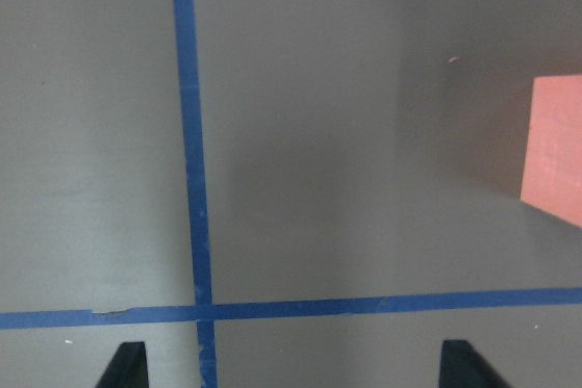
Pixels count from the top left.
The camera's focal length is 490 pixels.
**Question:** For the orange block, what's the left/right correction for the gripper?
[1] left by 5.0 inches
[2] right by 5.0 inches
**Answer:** 2

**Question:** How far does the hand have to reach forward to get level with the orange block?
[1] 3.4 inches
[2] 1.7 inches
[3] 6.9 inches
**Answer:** 1

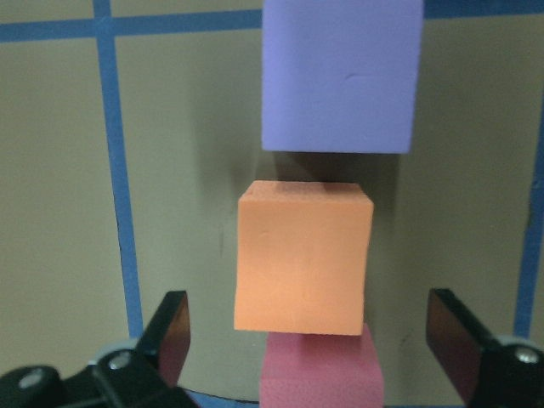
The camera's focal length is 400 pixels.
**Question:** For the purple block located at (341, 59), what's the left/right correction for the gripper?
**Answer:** Right by 0.5 inches

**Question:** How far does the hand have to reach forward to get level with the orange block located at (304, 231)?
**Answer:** 0.7 inches

